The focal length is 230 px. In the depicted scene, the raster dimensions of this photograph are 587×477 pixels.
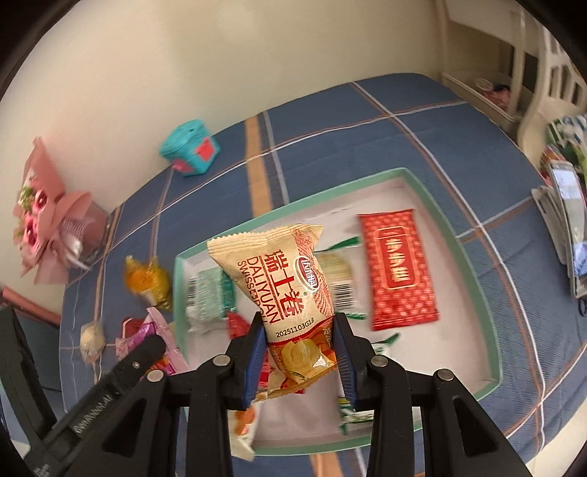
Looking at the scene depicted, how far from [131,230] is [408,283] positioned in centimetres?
49.3

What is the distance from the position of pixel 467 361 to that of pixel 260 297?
0.599ft

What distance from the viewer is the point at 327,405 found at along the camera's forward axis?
165 millimetres

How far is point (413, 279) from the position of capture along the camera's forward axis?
0.577 ft

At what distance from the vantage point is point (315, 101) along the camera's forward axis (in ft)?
1.163

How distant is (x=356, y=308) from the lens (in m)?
0.182

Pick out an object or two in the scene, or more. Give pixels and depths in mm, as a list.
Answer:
- beige swiss roll packet (286, 290): 112 mm
- long red packet (398, 272): 182 mm

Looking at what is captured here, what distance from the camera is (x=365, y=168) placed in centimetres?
25.1

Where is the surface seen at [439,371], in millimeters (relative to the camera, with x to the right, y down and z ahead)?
(52, 42, 63)

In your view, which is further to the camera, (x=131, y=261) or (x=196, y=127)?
(x=196, y=127)

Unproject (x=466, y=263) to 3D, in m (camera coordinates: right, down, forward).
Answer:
(0.142, 0.004, 0.150)

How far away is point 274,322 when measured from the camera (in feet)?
0.351

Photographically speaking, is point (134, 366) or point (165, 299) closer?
point (134, 366)

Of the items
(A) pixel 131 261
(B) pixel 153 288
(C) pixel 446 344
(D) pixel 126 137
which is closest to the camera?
(C) pixel 446 344

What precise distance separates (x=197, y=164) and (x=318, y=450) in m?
0.425

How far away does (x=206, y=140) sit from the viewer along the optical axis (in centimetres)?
33.6

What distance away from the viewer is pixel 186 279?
0.254m

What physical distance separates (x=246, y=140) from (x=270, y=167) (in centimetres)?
11.5
